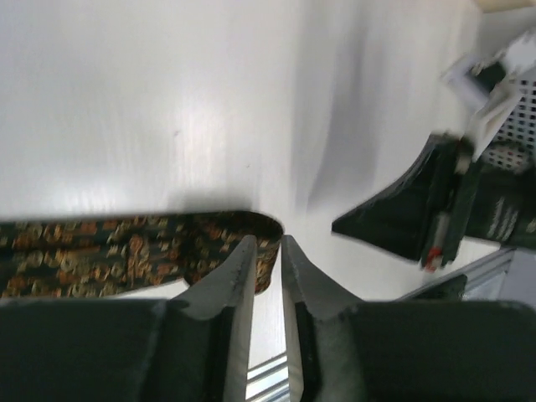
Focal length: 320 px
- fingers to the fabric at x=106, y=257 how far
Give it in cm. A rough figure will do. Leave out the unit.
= 14
